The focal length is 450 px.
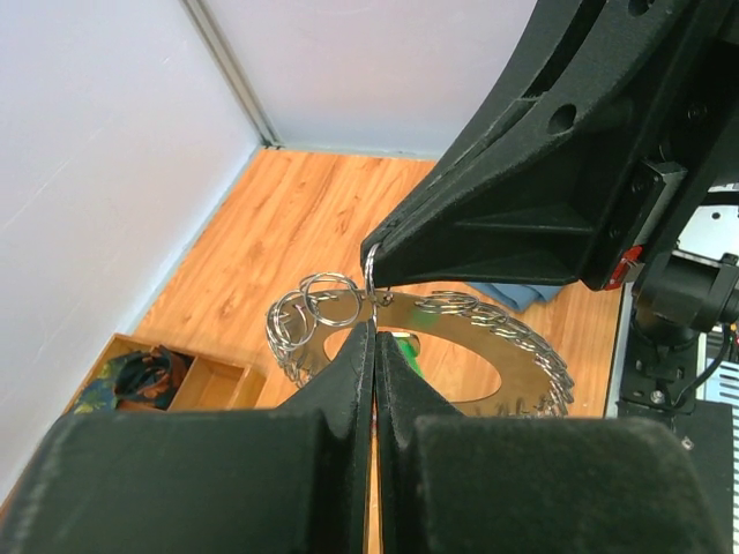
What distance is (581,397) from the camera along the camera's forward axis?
1.670 feet

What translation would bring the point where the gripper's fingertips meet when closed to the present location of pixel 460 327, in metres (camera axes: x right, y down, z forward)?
(0.033, -0.001, 0.025)

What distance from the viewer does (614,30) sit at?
0.390 ft

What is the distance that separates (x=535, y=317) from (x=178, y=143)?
0.670 m

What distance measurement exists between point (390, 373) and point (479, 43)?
67.4 cm

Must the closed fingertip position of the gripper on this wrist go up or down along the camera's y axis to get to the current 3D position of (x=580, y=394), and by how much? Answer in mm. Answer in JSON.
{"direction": "down", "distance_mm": 111}

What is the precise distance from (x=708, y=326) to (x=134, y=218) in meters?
0.799

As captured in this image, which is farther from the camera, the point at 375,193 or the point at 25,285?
the point at 375,193

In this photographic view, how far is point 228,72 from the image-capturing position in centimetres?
85.7

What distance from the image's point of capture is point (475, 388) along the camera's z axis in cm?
54.8

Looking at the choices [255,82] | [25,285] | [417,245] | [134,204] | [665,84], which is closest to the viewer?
[665,84]

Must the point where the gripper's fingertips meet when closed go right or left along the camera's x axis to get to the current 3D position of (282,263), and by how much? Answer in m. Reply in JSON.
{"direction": "left", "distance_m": 0.155}

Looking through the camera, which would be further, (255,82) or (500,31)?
(255,82)

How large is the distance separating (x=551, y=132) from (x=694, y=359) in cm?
48.6

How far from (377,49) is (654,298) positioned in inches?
21.80

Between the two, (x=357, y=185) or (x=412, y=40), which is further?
(x=357, y=185)

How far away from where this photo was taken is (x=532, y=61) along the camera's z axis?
0.141m

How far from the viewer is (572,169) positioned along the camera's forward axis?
0.491 ft

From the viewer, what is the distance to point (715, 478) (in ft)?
1.425

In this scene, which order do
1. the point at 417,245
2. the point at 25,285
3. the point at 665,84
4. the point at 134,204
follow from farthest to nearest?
the point at 134,204, the point at 25,285, the point at 417,245, the point at 665,84

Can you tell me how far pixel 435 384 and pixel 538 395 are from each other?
0.387 meters

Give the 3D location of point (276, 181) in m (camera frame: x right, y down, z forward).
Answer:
(-0.194, -0.192, 0.873)

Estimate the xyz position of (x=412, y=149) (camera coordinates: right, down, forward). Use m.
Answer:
(0.070, -0.254, 0.871)

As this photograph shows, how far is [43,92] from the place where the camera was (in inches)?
23.65

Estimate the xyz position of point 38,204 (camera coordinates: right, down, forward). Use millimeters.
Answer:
(-469, -106, 618)

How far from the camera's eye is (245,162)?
952mm

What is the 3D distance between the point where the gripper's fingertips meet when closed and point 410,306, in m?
0.027
